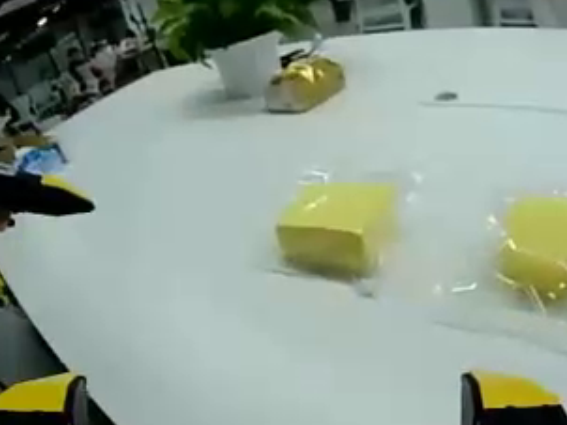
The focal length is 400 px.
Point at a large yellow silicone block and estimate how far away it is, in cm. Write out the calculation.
Pixel: (335, 230)
Edges: (276, 229), (395, 229)
Size in the image = 395 - 276 = 119 px
Actual size ≈ 9.9 cm
Distance = focal length · actual size / size in the image = 400 · 9.9 / 119 = 33.3 cm
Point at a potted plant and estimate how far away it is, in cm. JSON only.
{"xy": [229, 14], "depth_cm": 72.4}
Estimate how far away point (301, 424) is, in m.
0.215
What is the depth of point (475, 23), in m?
2.565
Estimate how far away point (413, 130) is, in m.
0.499
